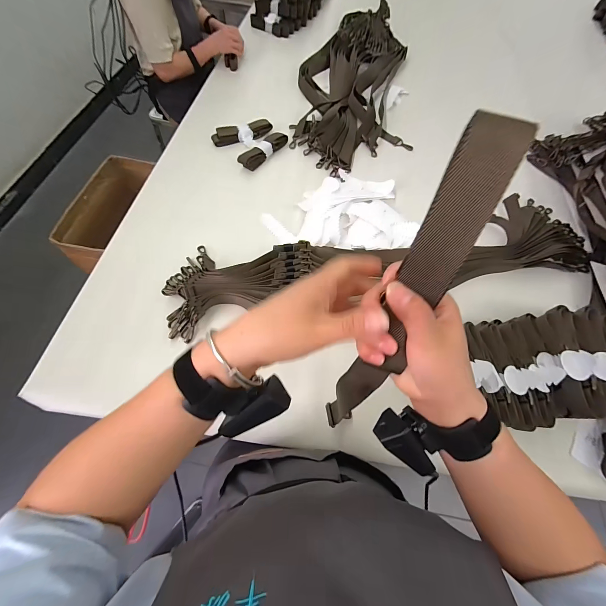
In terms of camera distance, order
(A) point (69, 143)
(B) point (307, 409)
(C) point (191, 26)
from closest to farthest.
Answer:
(B) point (307, 409), (C) point (191, 26), (A) point (69, 143)

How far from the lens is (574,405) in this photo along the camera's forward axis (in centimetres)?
47.6

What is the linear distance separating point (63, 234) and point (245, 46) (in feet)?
3.480

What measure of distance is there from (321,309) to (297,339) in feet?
0.101

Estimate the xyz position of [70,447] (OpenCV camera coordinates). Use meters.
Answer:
(-0.191, 0.119, 0.222)

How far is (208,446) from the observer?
2.293ft

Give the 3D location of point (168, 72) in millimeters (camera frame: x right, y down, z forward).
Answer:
(-495, -850, 996)

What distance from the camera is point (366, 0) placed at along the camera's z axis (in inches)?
49.41

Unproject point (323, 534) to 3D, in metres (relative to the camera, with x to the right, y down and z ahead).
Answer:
(0.016, 0.180, 0.210)

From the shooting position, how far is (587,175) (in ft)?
2.609

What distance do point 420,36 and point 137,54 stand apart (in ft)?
3.769

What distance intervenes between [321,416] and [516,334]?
0.411 metres

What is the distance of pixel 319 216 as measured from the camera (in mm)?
751

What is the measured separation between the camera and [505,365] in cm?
50.4

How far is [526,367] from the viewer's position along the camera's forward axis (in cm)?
50.0

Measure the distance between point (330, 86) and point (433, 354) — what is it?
1217mm

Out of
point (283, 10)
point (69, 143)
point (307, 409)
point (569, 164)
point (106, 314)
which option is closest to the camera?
point (307, 409)

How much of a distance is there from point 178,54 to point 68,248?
0.805 metres

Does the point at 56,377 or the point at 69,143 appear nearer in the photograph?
the point at 56,377

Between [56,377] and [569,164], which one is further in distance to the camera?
[569,164]

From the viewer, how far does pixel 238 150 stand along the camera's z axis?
0.858 metres

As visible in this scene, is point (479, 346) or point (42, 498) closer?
point (42, 498)

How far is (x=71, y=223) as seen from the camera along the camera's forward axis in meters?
0.879
